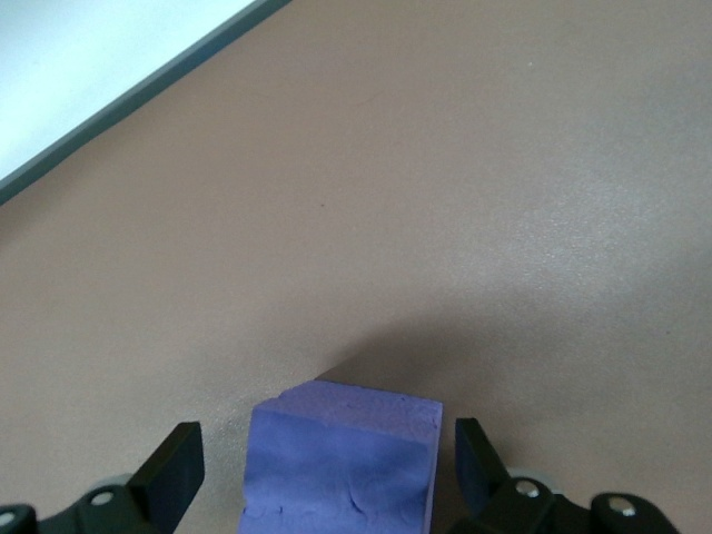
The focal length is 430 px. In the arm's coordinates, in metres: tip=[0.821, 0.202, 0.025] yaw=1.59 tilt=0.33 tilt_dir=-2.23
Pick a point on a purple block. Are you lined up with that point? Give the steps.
Purple block: at (339, 468)
Going straight down, the gripper lands at: (330, 425)
Offset right in the picture ≈ 0.013 m
Offset up in the picture ≈ -0.005 m
Picture right, in the arm's axes = (cos(yaw), sin(yaw)) = (cos(1.59), sin(1.59)) = (-0.019, 1.000)
Picture up, in the arm's axes = (-sin(yaw), cos(yaw)) = (-1.000, -0.019)
Move = offset right · picture right + offset up · picture up = 0.013 · (-0.019, 1.000) + (-0.005) · (-1.000, -0.019) = (0.005, 0.013) m
New position = tip + move = (0.821, 0.202) + (0.005, 0.013) = (0.826, 0.215) m
Distance to move = √(0.005² + 0.013²) = 0.014 m
Lined up (within 0.02 m)? 0.014 < 0.02, so yes
